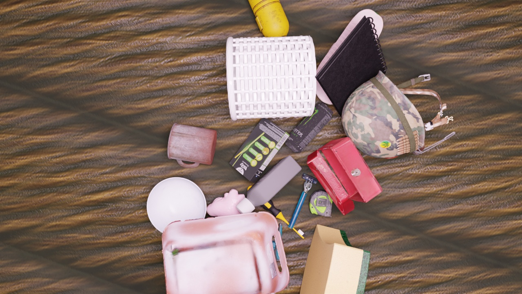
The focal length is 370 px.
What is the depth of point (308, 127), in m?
0.909
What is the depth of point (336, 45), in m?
0.892
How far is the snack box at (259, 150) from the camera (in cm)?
93.4
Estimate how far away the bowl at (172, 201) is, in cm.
93.6
